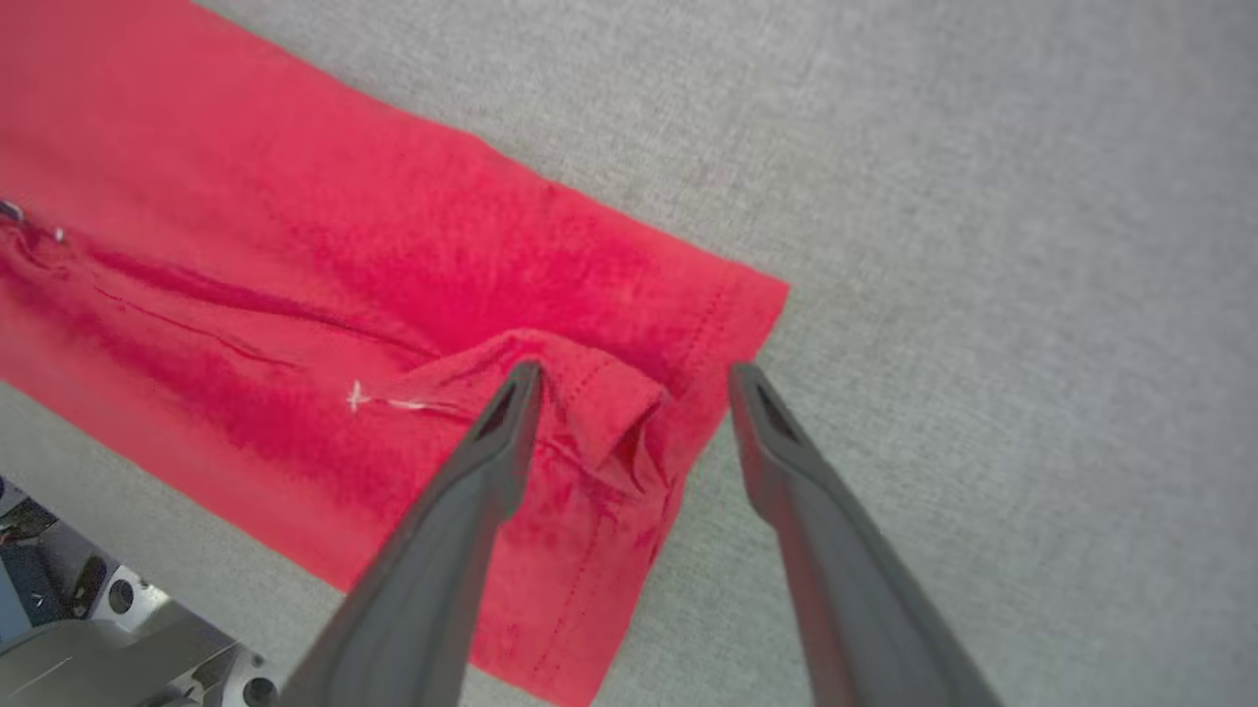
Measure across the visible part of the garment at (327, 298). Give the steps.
True size ≈ 14.5 cm
Opposite edges: (224, 516), (413, 117)
Size in the image = √((413 − 224)² + (516 − 117)²) = 441 px
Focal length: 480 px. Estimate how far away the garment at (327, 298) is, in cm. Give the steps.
Distance from the camera = focal length × true size ÷ size in the image = 480 × 14.5 ÷ 441 = 15.8 cm
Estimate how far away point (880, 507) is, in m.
0.14
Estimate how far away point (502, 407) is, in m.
0.09
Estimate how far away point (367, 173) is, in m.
0.14
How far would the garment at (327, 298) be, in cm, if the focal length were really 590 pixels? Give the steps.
Distance from the camera = focal length × true size ÷ size in the image = 590 × 14.5 ÷ 441 = 19.4 cm
